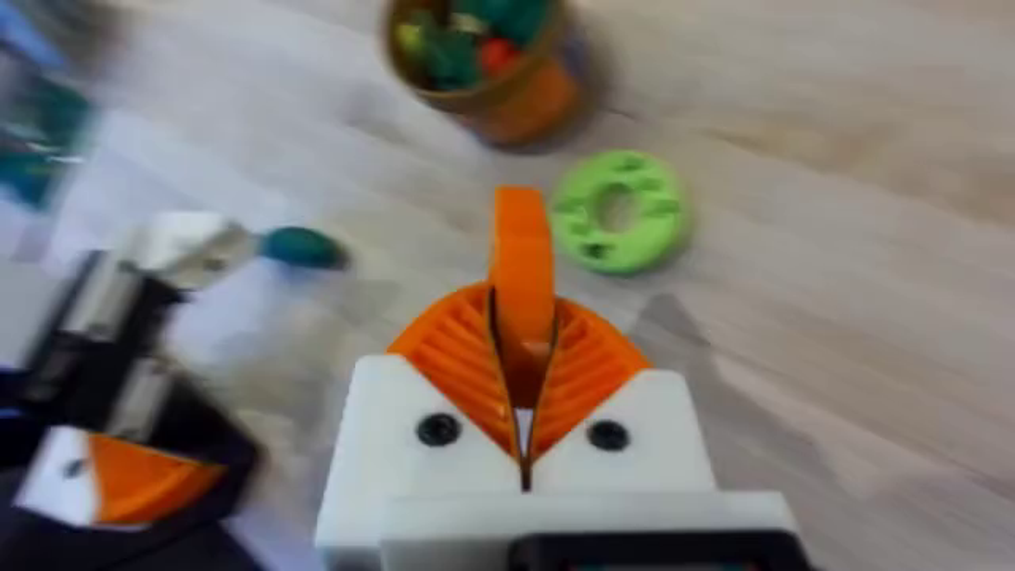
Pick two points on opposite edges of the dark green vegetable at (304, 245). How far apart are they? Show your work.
Physical size ≈ 3.5 cm
Edge pixels: (302, 267), (307, 228)
Apparent size = √((307 − 302)² + (267 − 228)²) = 39 px
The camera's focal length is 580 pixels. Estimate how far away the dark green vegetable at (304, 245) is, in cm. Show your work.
Depth = focal length × physical size / apparent size = 580 × 3.5 / 39 = 52.1 cm
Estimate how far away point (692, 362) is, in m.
0.377
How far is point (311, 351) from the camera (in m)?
0.498
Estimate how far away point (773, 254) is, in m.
0.381
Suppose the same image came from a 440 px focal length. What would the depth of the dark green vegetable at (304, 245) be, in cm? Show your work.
Depth = focal length × physical size / apparent size = 440 × 3.5 / 39 = 39.5 cm
